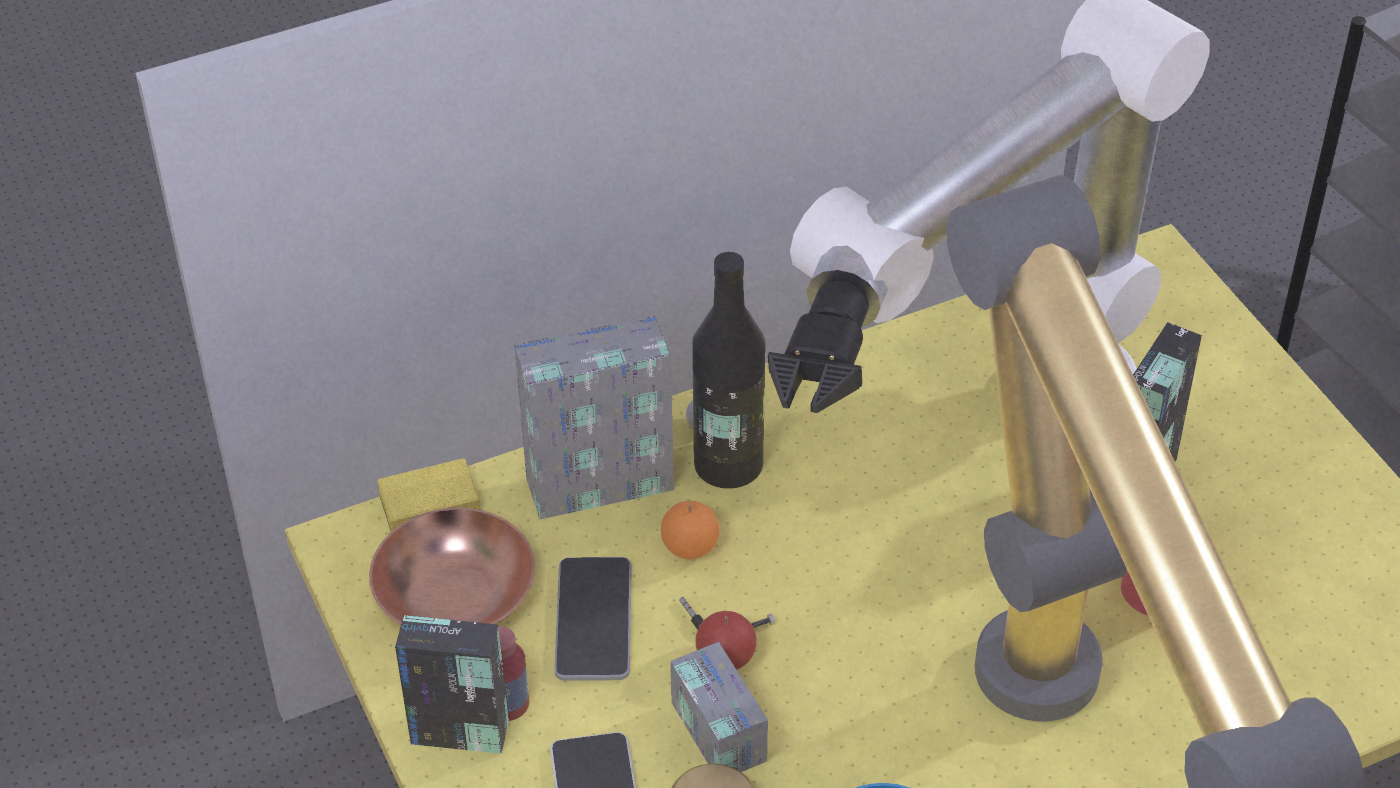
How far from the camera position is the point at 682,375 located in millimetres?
3088

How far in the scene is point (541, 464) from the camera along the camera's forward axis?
8.303ft

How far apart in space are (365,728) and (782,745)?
0.97 m

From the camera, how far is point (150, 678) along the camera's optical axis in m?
3.26

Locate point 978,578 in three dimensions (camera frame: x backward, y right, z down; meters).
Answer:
(-2.533, 0.291, 0.193)

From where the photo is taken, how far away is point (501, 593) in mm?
2516

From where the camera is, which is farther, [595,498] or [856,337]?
[595,498]

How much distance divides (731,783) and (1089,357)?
56.4cm

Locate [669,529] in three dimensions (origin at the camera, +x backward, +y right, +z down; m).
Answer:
(-2.522, -0.032, 0.141)

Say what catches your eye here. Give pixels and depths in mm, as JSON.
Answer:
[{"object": "bowl", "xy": [452, 567], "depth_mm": 2543}, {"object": "plug", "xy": [691, 612], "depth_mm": 2493}]

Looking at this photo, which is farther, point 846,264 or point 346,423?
point 346,423

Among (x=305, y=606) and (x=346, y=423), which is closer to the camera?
(x=346, y=423)

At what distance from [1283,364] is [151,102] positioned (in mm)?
1278

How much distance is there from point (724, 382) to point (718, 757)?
0.40 meters

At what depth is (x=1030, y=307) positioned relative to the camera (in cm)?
210.3

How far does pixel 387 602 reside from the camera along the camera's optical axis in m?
2.48

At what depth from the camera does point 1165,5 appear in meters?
4.25

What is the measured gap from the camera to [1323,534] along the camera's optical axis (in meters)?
2.57
